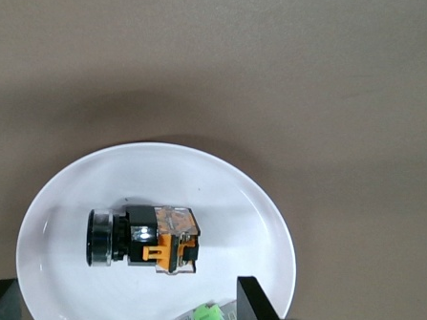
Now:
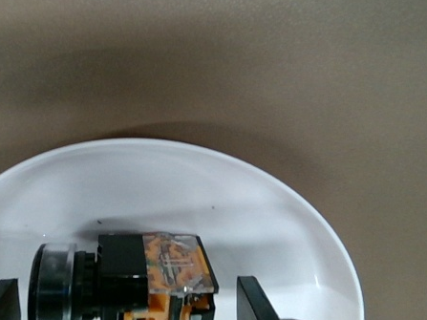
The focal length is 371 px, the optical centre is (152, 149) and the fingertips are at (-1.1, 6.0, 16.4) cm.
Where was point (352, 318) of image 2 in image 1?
[288, 258]
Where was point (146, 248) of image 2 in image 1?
[157, 213]
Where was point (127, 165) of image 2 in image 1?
[144, 160]
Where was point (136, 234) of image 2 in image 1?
[150, 206]
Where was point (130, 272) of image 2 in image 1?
[147, 224]
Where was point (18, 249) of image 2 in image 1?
[73, 217]
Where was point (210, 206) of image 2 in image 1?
[197, 188]
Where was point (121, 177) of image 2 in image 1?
[141, 168]
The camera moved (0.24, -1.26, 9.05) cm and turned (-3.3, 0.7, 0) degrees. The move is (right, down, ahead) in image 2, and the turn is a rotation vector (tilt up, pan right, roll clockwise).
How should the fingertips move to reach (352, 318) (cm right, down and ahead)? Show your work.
Same point in image 1: (288, 258)
Lens distortion: small
Corrected for the turn = (288, 258) rotated by (3.3, -0.7, 0) degrees = (281, 235)
Shift in y = 235 - 318 = -83 px
Pixels from centre = 235 - 149 = 86 px
Depth = (focal length * move down - pixels from centre * move ahead) / shift = (371 * (-1.26) - 86 * 9.05) / (-83) = (-467.46 - 778.3) / (-83) = -1245.76 / (-83) = 15.0 cm
Right of the camera: about 8.3 cm
Down from the camera: about 6.9 cm
From the fingertips = (right, down, depth) - fingertips = (8.3, 6.9, 15.0) - (-1.1, 6.0, 16.4) = (9.4, 0.9, -1.4) cm
Between the fingers? no
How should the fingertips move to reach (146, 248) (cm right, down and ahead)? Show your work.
Same point in image 1: (157, 213)
Lens distortion: small
Corrected for the turn = (157, 213) rotated by (3.3, -0.7, 0) degrees = (152, 191)
Shift in y = 191 - 248 = -57 px
Pixels from centre = 191 - 149 = 42 px
Depth = (focal length * move down - pixels from centre * move ahead) / shift = (371 * (-1.26) - 42 * 9.05) / (-57) = (-467.46 - 380.1) / (-57) = -847.56 / (-57) = 14.9 cm
Right of the camera = (x - centre x) * depth / focal length = (146 - 152) * 14.9 / 371 = -0.2 cm
Down from the camera = (y - centre y) * depth / focal length = (248 - 149) * 14.9 / 371 = 4.0 cm
From the fingertips = (right, down, depth) - fingertips = (-0.2, 4.0, 14.9) - (-1.1, 6.0, 16.4) = (0.9, -2.0, -1.5) cm
Between the fingers? no
